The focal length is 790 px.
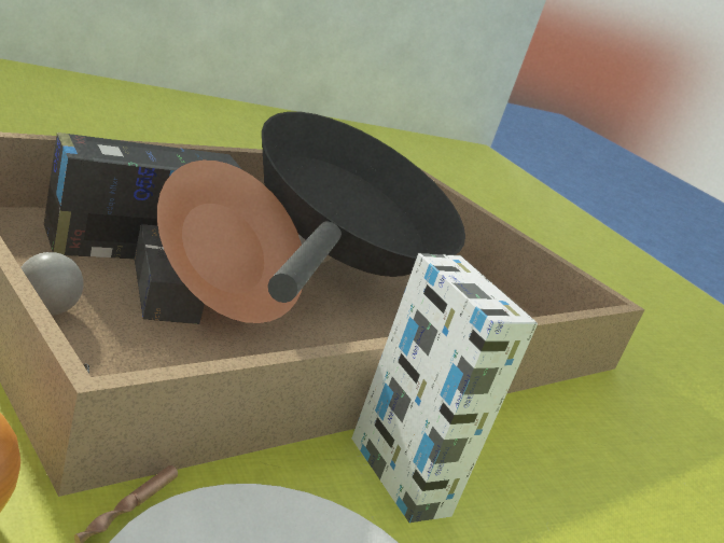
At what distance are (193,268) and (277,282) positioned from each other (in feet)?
0.41

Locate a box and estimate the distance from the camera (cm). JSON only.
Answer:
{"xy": [440, 384], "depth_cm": 51.2}

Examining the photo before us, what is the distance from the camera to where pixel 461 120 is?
5.321ft

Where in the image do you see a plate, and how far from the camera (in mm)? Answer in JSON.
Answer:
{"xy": [226, 238], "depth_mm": 696}

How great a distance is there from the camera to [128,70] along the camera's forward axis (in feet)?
4.25

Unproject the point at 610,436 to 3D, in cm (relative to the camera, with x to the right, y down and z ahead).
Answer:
(22.6, 15.0, 72.3)

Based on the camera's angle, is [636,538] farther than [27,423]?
Yes

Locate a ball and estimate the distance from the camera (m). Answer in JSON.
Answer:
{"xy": [55, 280], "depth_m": 0.597}

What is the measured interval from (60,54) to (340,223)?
689 mm

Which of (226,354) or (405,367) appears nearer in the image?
(405,367)

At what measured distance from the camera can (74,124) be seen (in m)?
1.04

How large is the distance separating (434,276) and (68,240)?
0.36m

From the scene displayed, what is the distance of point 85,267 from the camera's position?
70.8 centimetres

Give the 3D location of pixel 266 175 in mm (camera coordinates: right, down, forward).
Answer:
(-92, -93, 767)

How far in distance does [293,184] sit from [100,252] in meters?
0.21

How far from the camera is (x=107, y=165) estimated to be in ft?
2.27

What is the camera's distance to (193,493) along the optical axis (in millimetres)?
470

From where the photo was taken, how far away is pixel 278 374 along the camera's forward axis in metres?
0.53

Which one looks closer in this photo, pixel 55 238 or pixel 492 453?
pixel 492 453

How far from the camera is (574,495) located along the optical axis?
2.046 ft
